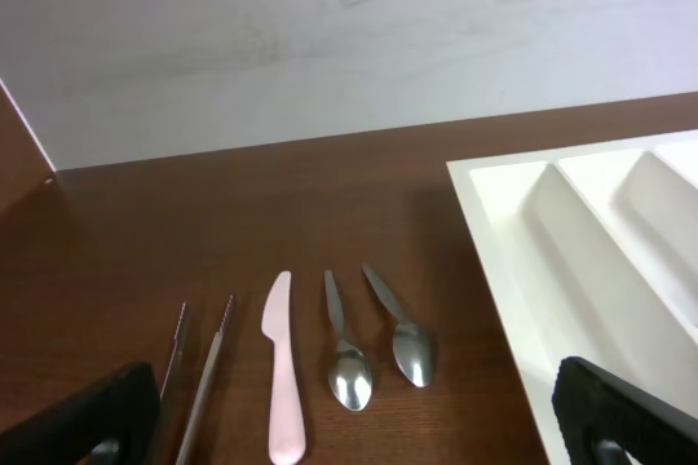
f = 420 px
(1) Give the along-axis distance from the fingertip plane to the small spoon at x=350, y=376. Answer in cm.
Solution: 13.0 cm.
(2) is the utensil at x=411, y=342 more right than the gripper fingers
Yes or no?
Solution: Yes.
(3) After going 22 cm forward, am I still short of the utensil at x=411, y=342? Yes or no?
Solution: No.
